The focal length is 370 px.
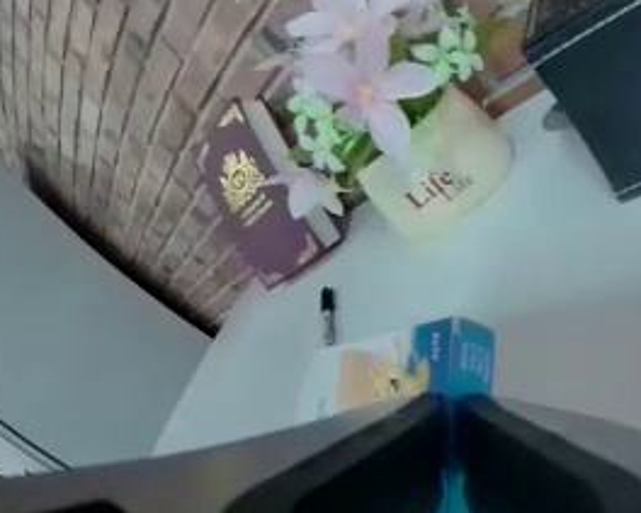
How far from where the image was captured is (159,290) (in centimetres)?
124.8

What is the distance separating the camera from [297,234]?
468 millimetres

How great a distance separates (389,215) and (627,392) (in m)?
0.22

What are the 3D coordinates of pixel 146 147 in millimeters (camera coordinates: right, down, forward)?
(-329, -191, 688)

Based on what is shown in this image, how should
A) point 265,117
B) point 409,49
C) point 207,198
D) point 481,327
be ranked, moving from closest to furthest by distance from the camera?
point 481,327, point 409,49, point 265,117, point 207,198

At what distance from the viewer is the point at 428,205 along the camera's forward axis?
26.7 cm

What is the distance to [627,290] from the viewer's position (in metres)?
0.12

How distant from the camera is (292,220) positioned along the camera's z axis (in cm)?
46.4

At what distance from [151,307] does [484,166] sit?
1.04 m

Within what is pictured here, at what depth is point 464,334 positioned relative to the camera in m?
0.12

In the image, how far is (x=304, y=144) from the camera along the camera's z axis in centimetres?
21.9

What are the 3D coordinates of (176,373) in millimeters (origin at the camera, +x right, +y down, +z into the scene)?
(-405, 316, 1049)

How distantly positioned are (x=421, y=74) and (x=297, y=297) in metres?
0.36

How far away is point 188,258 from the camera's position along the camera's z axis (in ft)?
3.14

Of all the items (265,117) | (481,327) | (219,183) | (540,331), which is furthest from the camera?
(219,183)

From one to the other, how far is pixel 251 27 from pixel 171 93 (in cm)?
20.5

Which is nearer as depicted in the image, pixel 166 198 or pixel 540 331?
pixel 540 331

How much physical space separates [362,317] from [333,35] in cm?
21.2

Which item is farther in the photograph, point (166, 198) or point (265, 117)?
point (166, 198)

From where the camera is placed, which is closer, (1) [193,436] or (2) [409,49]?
(2) [409,49]

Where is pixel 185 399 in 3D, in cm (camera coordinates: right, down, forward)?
(-25.5, 25.8, 69.4)

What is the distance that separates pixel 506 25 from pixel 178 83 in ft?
1.52

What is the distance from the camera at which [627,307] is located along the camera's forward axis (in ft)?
0.37
